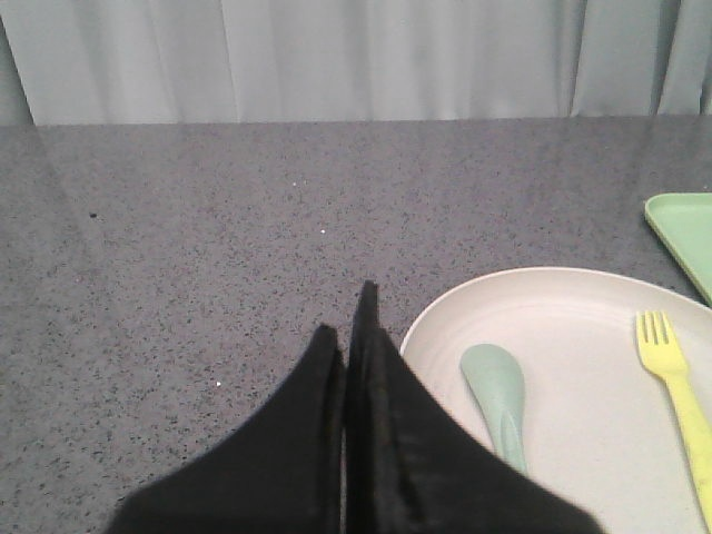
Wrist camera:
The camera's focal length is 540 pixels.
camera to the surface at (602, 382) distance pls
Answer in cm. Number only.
34.9
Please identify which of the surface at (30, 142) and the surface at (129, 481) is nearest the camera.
surface at (129, 481)
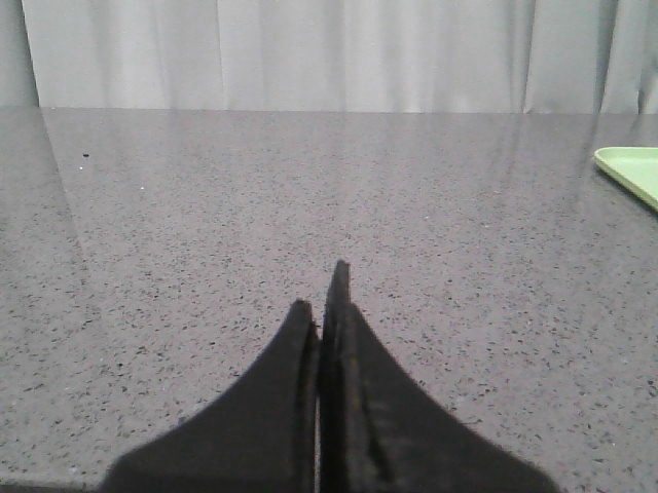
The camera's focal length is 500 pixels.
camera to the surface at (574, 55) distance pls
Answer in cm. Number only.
71.5
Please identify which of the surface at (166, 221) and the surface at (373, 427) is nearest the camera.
surface at (373, 427)
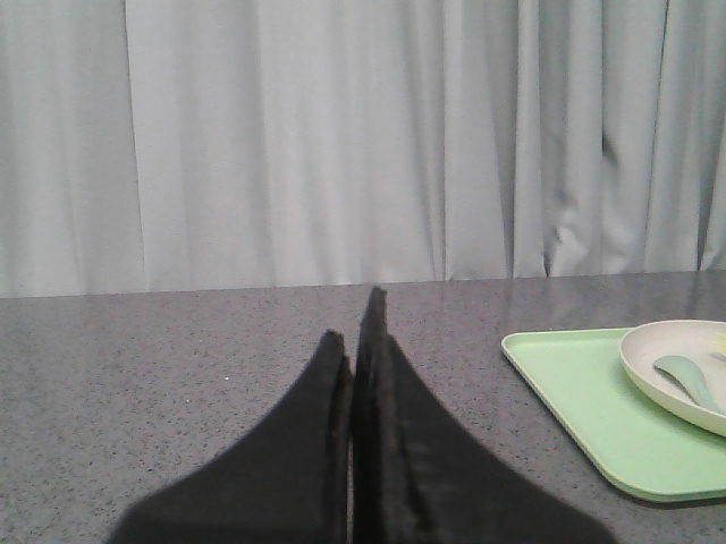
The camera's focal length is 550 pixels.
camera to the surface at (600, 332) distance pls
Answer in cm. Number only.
65.2
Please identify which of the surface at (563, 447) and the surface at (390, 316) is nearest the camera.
surface at (563, 447)
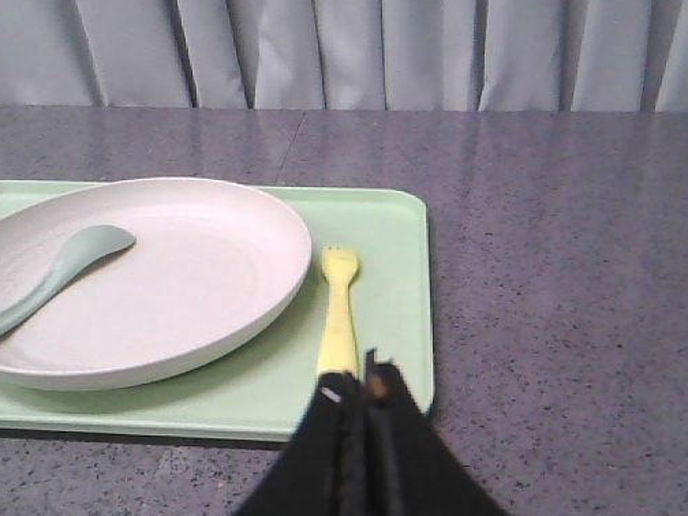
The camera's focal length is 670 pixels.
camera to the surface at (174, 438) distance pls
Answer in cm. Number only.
33.3
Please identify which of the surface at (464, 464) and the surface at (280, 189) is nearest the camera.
surface at (464, 464)
